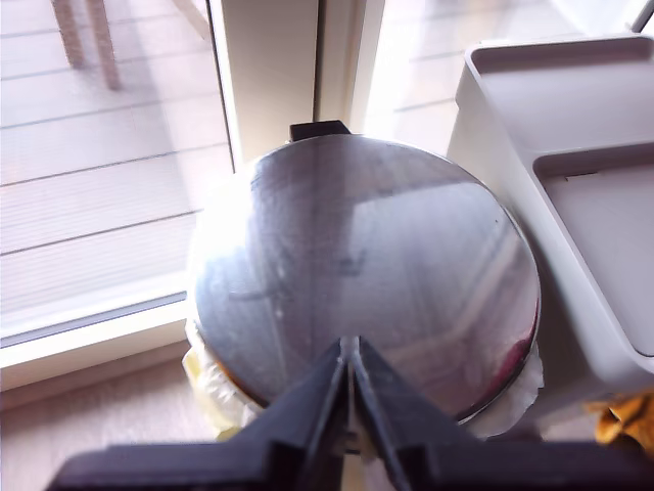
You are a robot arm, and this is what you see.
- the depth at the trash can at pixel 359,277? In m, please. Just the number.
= 0.376
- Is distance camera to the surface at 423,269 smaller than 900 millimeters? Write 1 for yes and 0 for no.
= 1
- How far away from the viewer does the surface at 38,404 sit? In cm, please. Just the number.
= 95.4
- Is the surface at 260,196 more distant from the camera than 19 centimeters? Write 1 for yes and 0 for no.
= 1
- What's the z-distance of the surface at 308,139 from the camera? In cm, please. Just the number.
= 46.8
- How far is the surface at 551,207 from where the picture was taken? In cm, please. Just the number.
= 40.7
